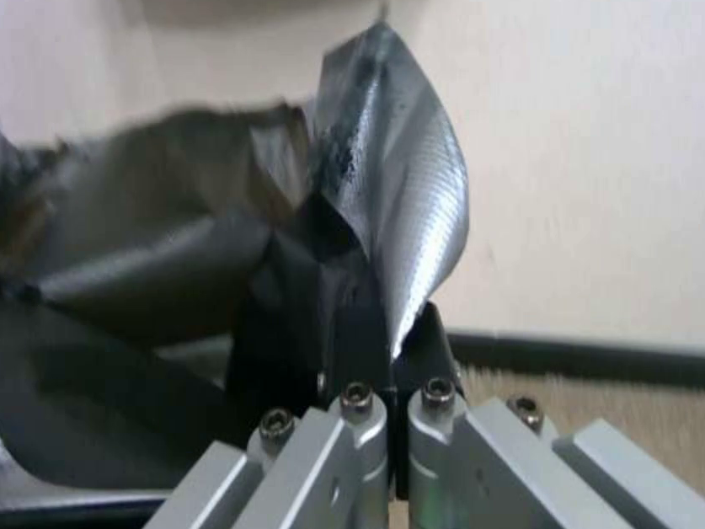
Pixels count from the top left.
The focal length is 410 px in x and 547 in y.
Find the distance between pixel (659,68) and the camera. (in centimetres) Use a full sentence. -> From where the picture was taken, pixel (659,68) is about 39.3 centimetres away.
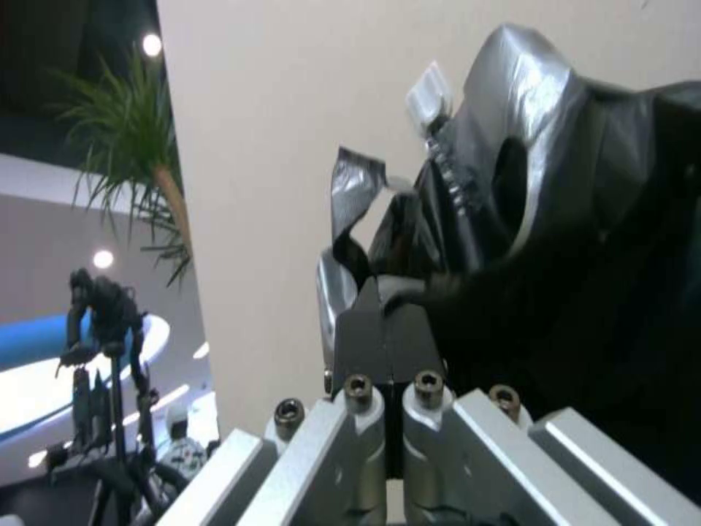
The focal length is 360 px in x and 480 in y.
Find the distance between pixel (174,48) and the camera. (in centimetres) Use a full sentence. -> From where the picture was taken, pixel (174,48) is about 96.4 centimetres away.
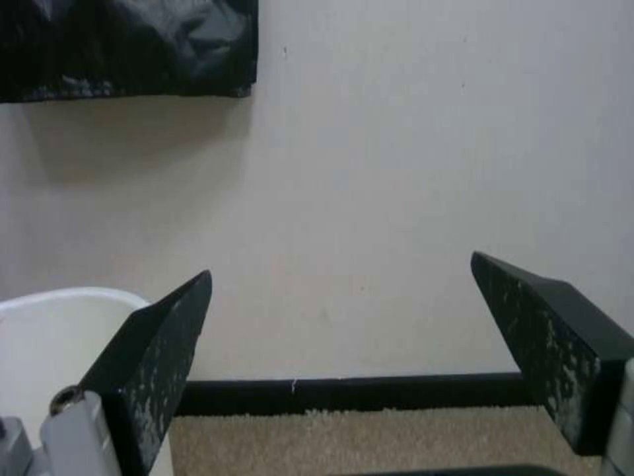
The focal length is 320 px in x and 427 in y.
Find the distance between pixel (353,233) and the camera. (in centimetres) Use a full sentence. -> From where the picture was taken, pixel (353,233) is about 48.3 centimetres away.
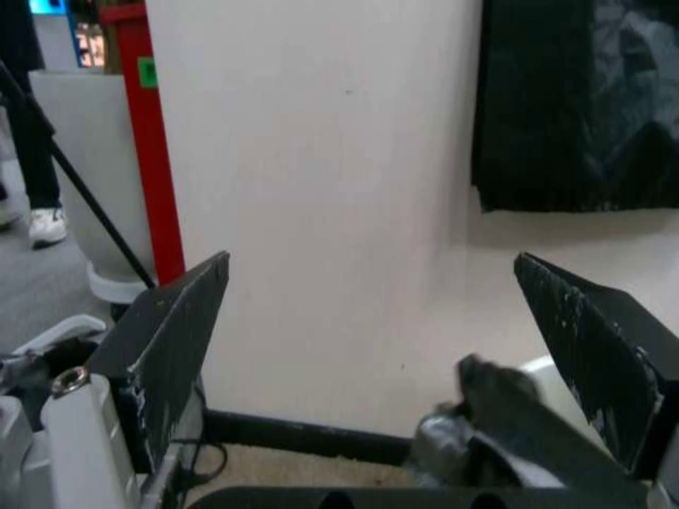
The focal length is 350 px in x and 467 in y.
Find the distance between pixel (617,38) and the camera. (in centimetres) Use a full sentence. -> From where the picture was taken, pixel (617,38) is about 33.2 centimetres away.
